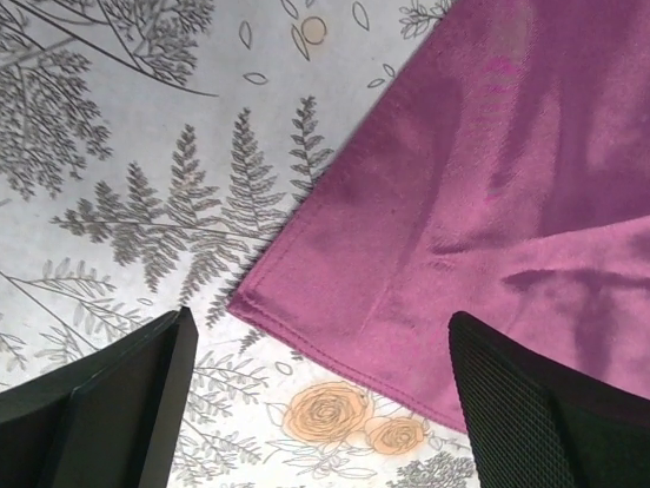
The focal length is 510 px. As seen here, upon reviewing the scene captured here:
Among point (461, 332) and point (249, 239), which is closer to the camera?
point (461, 332)

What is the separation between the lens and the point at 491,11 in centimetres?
15.1

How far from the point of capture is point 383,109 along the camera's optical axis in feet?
0.527

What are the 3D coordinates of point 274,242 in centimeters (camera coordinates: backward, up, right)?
(-17.8, 0.1, -1.8)

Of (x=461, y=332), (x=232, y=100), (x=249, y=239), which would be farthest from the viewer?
(x=249, y=239)

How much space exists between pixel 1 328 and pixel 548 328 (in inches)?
8.57

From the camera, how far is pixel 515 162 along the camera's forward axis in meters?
0.178

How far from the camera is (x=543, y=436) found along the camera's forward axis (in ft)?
0.265

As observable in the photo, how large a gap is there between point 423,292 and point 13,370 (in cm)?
15.8

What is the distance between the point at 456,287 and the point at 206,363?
104mm

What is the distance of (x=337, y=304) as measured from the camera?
196 millimetres

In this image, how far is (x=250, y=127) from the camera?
15.6cm

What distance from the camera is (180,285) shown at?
0.180 meters

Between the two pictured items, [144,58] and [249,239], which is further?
[249,239]

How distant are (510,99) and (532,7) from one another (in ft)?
0.091

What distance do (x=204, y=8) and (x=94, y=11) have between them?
0.093 ft

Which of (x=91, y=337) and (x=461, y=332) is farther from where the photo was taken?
(x=91, y=337)

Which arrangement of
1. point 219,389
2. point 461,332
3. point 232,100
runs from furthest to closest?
1. point 219,389
2. point 232,100
3. point 461,332

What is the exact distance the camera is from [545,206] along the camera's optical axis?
190mm

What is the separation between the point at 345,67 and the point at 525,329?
0.140 meters

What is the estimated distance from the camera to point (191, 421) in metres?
0.214

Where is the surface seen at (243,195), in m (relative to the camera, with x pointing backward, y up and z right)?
(-0.167, 0.016, -0.027)

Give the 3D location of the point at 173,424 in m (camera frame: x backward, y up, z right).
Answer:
(-0.126, -0.045, -0.038)
